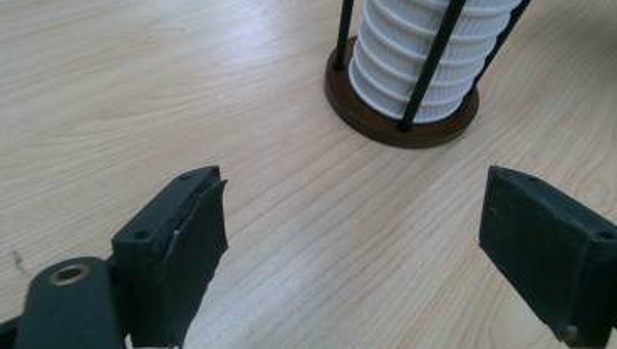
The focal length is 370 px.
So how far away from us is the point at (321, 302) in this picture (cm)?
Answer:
Approximately 17.1 cm.
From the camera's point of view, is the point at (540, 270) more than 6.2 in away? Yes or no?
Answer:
No.
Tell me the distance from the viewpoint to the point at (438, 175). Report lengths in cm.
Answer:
Approximately 22.0 cm.
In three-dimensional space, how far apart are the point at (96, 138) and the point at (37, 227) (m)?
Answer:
Approximately 0.057 m.
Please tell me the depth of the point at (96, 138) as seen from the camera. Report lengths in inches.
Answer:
Approximately 8.3 in.
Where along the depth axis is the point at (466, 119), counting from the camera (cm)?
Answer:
Approximately 23.5 cm.
